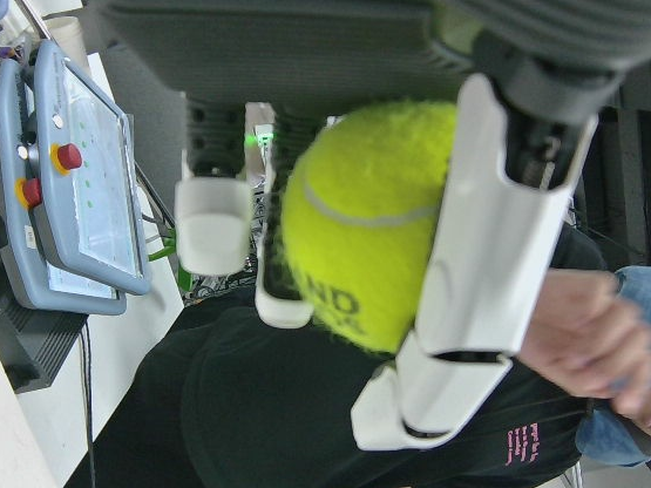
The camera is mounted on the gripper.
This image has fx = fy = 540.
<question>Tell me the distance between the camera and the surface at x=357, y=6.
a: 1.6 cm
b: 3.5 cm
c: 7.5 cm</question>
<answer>c</answer>
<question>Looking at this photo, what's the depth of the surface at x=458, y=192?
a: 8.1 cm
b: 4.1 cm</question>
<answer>a</answer>
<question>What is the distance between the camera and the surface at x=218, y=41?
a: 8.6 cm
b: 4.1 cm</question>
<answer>a</answer>
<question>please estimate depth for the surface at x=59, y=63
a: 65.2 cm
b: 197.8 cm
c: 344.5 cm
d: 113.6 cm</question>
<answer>a</answer>
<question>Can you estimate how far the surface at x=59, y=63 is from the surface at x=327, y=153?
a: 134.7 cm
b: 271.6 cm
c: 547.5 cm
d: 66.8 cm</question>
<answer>d</answer>
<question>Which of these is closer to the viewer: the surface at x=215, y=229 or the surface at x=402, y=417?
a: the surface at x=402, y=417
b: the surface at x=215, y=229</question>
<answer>a</answer>
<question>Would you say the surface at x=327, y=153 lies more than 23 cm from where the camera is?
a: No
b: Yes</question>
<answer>a</answer>
